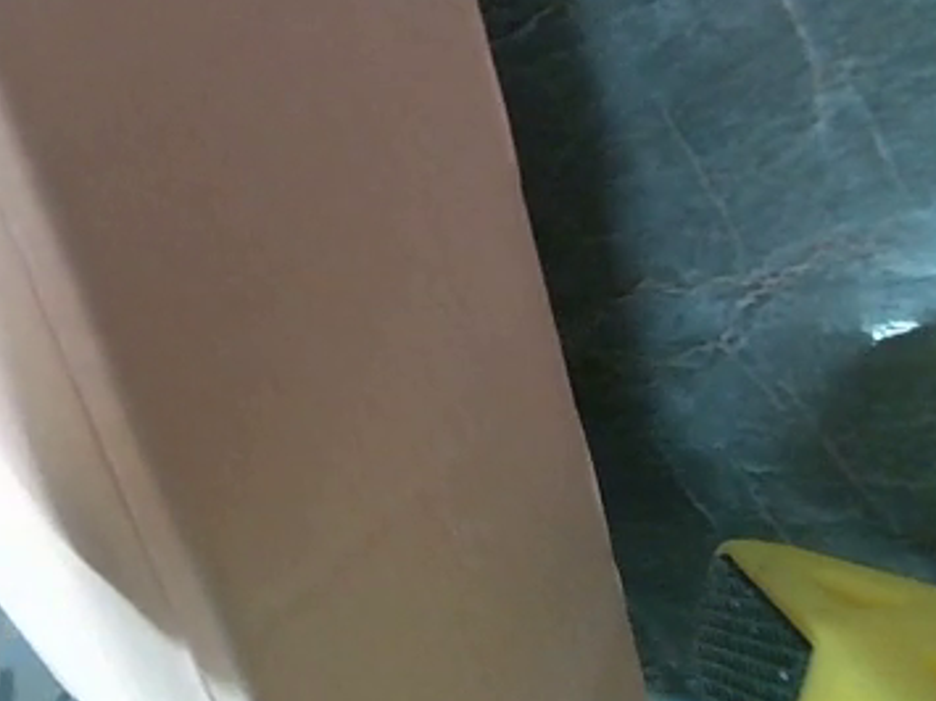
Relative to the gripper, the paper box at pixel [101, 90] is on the left.
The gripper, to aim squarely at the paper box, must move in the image up.
